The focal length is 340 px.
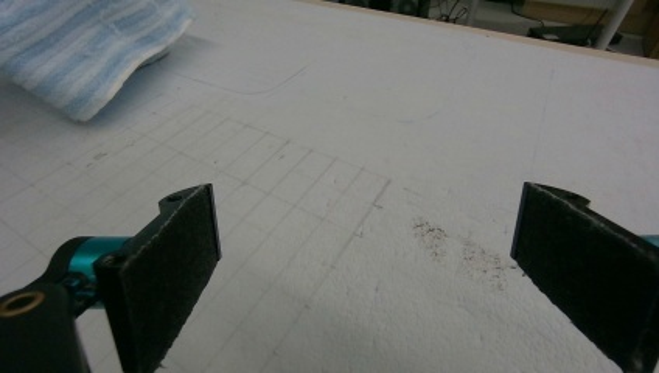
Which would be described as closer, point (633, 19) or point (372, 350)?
point (372, 350)

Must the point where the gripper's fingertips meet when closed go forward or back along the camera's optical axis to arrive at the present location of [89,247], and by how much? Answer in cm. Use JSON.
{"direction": "back", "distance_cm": 4.0}

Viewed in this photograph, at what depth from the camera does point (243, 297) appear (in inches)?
6.22

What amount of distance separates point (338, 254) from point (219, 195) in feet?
0.272

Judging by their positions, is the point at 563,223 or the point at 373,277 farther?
the point at 373,277

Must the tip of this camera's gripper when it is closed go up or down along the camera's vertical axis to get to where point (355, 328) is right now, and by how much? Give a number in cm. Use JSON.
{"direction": "down", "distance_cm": 5.6}

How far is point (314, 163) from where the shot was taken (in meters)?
0.223

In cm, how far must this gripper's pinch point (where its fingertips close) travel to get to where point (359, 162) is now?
11.4

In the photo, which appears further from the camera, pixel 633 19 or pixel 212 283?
pixel 633 19

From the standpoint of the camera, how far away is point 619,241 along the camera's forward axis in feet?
0.215

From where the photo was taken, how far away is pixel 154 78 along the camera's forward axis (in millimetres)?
313

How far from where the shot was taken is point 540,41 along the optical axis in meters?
0.356

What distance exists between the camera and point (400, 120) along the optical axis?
25.7 centimetres

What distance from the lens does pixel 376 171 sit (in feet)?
0.713

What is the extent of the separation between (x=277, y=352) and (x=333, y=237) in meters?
0.063

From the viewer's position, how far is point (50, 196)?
20.7 cm

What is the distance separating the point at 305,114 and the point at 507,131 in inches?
5.93

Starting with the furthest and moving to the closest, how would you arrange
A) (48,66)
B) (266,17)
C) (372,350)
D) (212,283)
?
(266,17)
(48,66)
(212,283)
(372,350)

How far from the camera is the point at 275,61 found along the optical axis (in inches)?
13.08

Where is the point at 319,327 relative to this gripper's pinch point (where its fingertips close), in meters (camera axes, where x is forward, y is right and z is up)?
(0.035, -0.013, -0.055)

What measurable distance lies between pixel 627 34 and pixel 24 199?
256.6 cm

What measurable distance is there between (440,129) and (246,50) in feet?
0.726

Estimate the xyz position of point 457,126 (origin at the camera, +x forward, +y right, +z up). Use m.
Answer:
(0.250, 0.095, 0.044)

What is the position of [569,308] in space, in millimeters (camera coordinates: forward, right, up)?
(77, 55, -28)

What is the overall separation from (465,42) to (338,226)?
0.278 meters

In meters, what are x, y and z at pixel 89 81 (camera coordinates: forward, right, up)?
(0.257, -0.184, 0.080)

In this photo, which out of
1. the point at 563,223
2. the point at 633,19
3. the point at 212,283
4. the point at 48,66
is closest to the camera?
the point at 563,223
